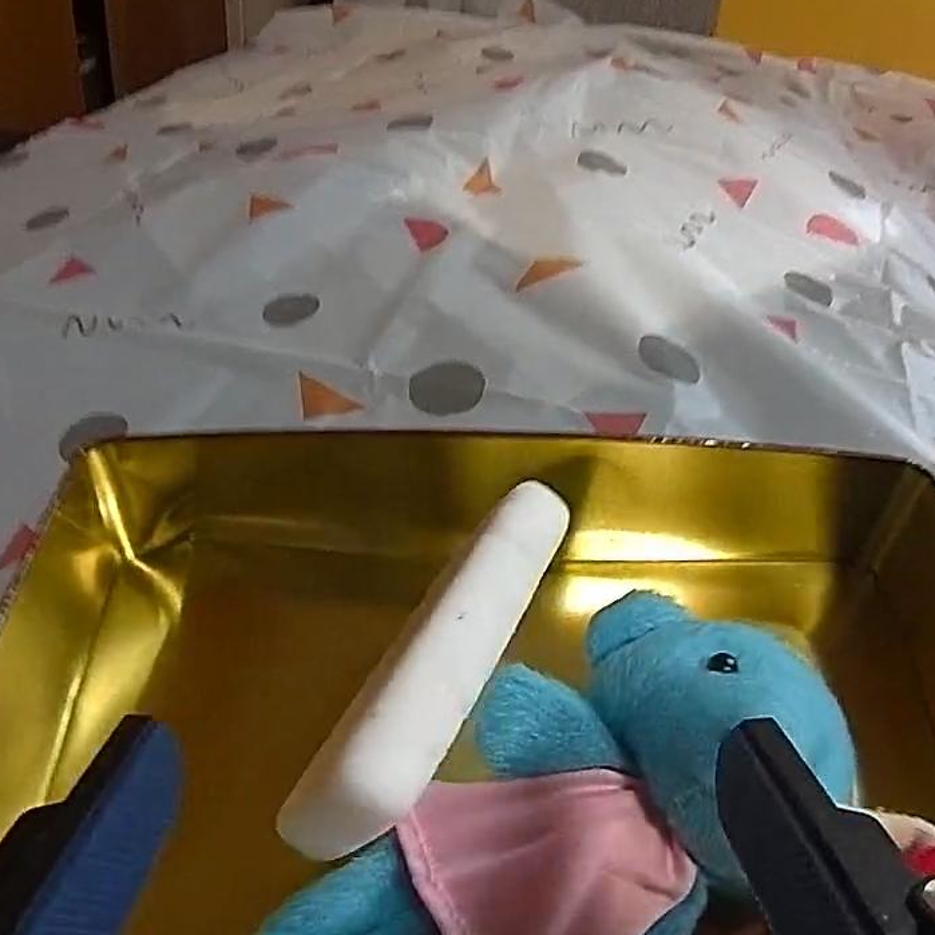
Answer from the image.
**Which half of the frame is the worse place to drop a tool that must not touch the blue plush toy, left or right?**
right

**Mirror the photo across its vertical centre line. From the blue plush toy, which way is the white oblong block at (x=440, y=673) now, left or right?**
right

